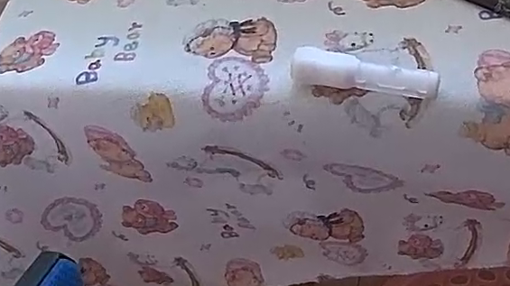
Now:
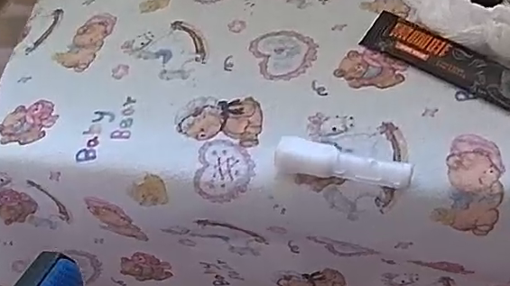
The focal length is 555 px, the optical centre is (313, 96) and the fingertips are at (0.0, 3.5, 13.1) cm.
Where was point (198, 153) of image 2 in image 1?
[207, 70]
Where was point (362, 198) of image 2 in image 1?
[385, 112]
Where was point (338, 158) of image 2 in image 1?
[359, 67]
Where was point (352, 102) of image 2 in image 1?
[371, 20]
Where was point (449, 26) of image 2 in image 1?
out of view
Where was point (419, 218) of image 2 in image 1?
[447, 134]
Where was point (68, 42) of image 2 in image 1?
out of view
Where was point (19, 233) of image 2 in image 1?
[14, 176]
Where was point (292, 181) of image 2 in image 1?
[309, 94]
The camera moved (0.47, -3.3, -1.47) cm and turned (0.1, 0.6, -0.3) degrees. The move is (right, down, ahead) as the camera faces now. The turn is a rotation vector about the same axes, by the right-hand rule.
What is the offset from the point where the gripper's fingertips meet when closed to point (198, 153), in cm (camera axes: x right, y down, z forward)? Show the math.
Match in image 1: (207, 70)
Lens distortion: small
Without the rotation = (207, 70) rotated by (-0.1, -0.6, 0.3) degrees = (201, 70)
Parallax in y = 70 - 153 = -83 px
Pixels from centre = 70 - 96 = -26 px
Depth = (focal length × move down - pixels from centre × move ahead) / parallax = (555 × (-3.3) - (-26) × (-1.47)) / (-83) = (-1831.5 - 38.22) / (-83) = -1869.72 / (-83) = 22.5 cm
Right of the camera = (x - centre x) × depth / focal length = (198 - 313) × 22.5 / 555 = -4.7 cm
Down from the camera = (y - centre y) × depth / focal length = (153 - 96) × 22.5 / 555 = 2.3 cm
Offset = (right, down, depth) - fingertips = (-4.7, 2.3, 22.5) - (0.0, 3.5, 13.1) = (-4.7, -1.2, 9.4) cm
Would the fingertips close on that exact spot? no
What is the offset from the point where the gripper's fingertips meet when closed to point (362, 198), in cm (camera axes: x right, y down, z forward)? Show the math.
Match in image 1: (385, 112)
Lens distortion: small
Without the rotation = (385, 112) rotated by (-0.1, -0.6, 0.3) degrees = (379, 113)
Parallax in y = 113 - 198 = -85 px
Pixels from centre = 113 - 96 = 17 px
Depth = (focal length × move down - pixels from centre × move ahead) / parallax = (555 × (-3.3) - 17 × (-1.47)) / (-85) = (-1831.5 - (-24.99)) / (-85) = -1806.51 / (-85) = 21.3 cm
Right of the camera = (x - centre x) × depth / focal length = (362 - 313) × 21.3 / 555 = 1.9 cm
Down from the camera = (y - centre y) × depth / focal length = (198 - 96) × 21.3 / 555 = 3.9 cm
Offset = (right, down, depth) - fingertips = (1.9, 3.9, 21.3) - (0.0, 3.5, 13.1) = (1.9, 0.4, 8.2) cm
Would the fingertips close on that exact spot? no
